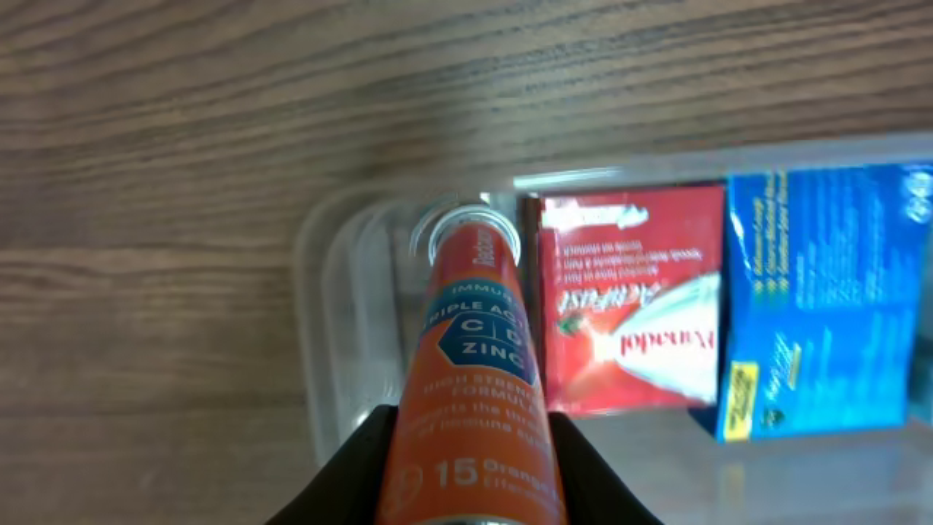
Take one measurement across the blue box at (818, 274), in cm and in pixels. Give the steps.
True size ≈ 10.7 cm
Opposite edges: (799, 433), (832, 169)
Size in the image = √((832 - 799)² + (433 - 169)²) = 266 px
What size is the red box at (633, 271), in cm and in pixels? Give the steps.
True size ≈ 8.6 cm
Opposite edges: (629, 191), (640, 407)
Size in the image = √((640 - 629)² + (407 - 191)²) = 216 px
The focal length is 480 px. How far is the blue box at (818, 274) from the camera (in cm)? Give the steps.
Depth = focal length × true size / size in the image = 480 × 10.7 / 266 = 19.3 cm
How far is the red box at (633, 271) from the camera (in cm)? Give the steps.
Depth = focal length × true size / size in the image = 480 × 8.6 / 216 = 19.1 cm
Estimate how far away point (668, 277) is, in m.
0.180
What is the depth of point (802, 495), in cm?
24.5
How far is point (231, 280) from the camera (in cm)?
20.7
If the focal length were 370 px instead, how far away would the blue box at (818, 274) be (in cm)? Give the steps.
Depth = focal length × true size / size in the image = 370 × 10.7 / 266 = 14.9 cm
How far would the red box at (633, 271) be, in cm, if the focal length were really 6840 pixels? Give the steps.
Depth = focal length × true size / size in the image = 6840 × 8.6 / 216 = 272.3 cm
